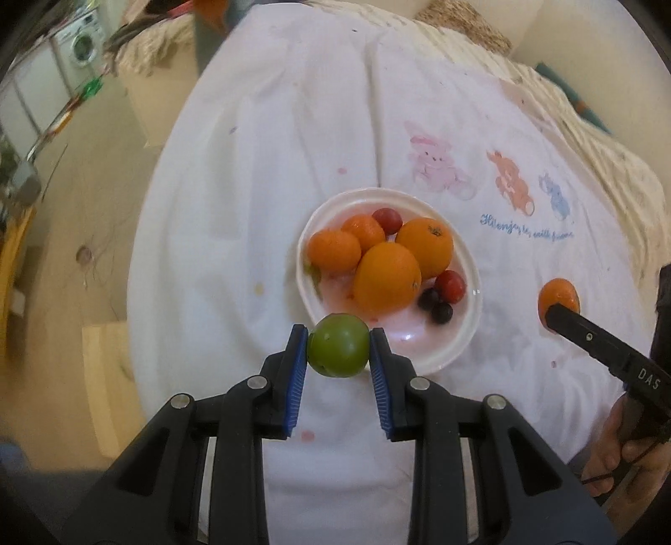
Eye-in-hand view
[INFO] farther-by pixel (x=180, y=73) vs pixel (x=437, y=289): 20.3 centimeters
[INFO] measured depth of pixel (x=534, y=187): 38.5 centimeters
[INFO] more distant: pixel (x=480, y=112) or pixel (x=446, y=350): Pixel (x=480, y=112)
[INFO] pixel (x=159, y=288) depth value: 20.3 centimeters
